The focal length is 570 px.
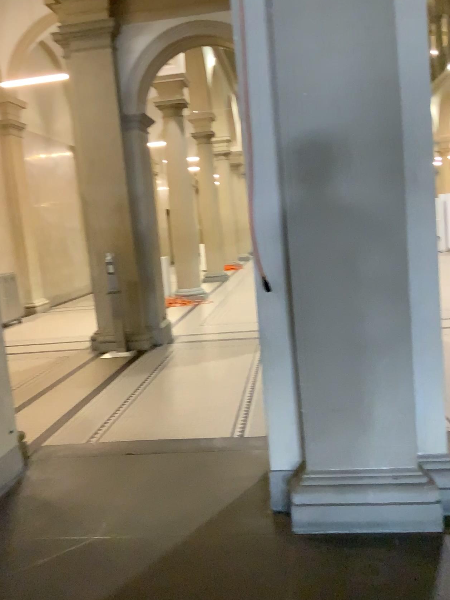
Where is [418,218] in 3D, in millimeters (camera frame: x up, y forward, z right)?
(404, 2834, 960)

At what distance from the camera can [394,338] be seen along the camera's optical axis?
9.23 ft

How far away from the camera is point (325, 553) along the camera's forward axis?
8.78ft

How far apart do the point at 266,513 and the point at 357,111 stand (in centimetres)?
210

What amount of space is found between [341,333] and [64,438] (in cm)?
259

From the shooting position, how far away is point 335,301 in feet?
9.12

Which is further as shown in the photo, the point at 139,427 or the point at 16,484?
the point at 139,427

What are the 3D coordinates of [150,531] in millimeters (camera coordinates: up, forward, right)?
(-1209, 2986, -386)

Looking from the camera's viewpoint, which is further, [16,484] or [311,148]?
[16,484]

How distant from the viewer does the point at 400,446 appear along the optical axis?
2.89 metres

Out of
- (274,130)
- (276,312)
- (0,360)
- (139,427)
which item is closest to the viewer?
(274,130)

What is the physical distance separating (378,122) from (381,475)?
1.71 m

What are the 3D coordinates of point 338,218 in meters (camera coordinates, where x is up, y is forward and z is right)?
(0.39, 2.72, 0.54)

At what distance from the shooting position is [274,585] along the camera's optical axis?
2.46 m

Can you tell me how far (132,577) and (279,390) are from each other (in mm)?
1132

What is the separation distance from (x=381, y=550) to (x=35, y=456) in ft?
8.39

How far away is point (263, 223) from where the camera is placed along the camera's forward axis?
2912mm

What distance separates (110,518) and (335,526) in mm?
1222

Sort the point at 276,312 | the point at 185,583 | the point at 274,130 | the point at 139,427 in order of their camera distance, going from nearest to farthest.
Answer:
1. the point at 185,583
2. the point at 274,130
3. the point at 276,312
4. the point at 139,427

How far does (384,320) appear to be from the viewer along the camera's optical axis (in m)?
2.78

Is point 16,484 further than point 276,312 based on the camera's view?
Yes

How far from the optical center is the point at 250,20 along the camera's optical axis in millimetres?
2744

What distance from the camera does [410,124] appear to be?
273 centimetres
